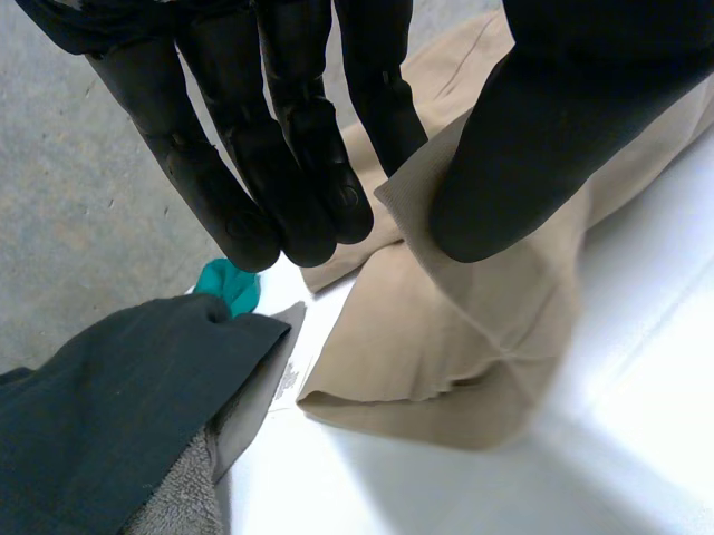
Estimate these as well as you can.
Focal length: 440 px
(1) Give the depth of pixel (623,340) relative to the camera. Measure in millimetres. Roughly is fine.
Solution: It's about 188 mm away.
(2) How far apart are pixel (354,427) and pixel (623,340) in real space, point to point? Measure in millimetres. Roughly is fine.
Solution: roughly 139 mm
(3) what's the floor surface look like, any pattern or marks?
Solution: It's a mottled grey, concrete-like surface with small specks and scuffs.
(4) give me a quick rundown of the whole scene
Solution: A black robotic hand reaches in from the top and pinches a tan cloth above a white surface. To the lower left there's a pile of dark and grey fabric with a bit of teal showing behind it. A grey, concrete-like floor is visible in the upper left.
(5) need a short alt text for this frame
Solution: A black robotic hand holds a tan piece of fabric over a white surface, with other cloths lying nearby.
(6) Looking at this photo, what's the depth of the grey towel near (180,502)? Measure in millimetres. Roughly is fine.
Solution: About 230 mm from the camera.
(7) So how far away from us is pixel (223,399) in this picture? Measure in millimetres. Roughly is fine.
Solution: 273 mm.
